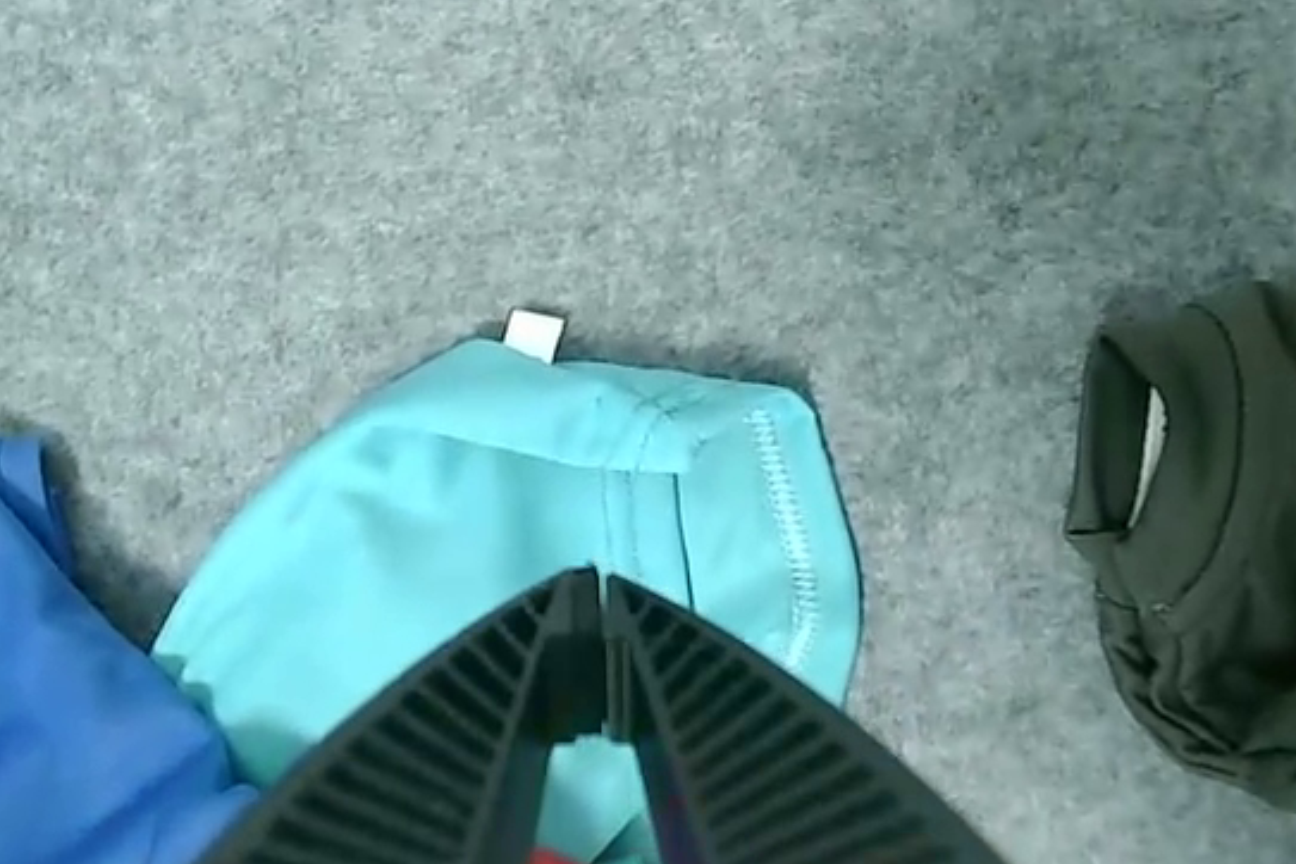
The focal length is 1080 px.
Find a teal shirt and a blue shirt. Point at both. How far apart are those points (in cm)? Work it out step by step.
Teal shirt: at (504, 533), depth ≈ 24.5 cm
Blue shirt: at (1, 726), depth ≈ 25.5 cm
Difference across the image ≈ 12.7 cm
Depth difference = 25.5 − 24.5 = 1.0 cm
Distance = √(difference across the image² + depth difference²) = √(12.7² + 1.0²) = 12.7 cm
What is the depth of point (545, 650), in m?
0.117
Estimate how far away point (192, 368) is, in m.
0.268
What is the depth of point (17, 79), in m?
0.269
